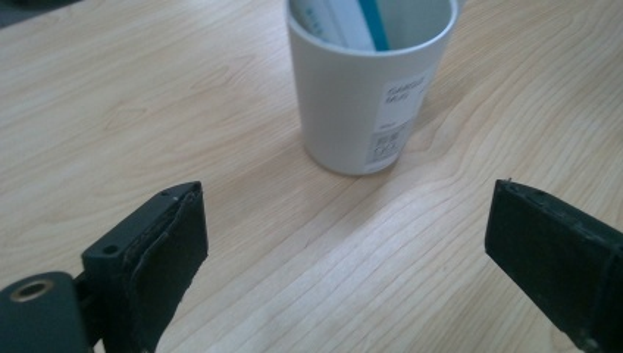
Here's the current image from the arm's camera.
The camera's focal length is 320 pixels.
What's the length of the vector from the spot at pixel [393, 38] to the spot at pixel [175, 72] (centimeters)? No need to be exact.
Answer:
18 cm.
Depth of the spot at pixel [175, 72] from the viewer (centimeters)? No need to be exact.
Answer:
26 cm.
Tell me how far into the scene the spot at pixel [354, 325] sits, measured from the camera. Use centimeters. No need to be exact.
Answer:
16 cm.
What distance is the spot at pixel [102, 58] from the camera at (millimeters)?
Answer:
275 mm.
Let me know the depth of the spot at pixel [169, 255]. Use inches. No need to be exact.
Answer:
3 in.
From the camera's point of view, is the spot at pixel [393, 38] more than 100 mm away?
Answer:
Yes.
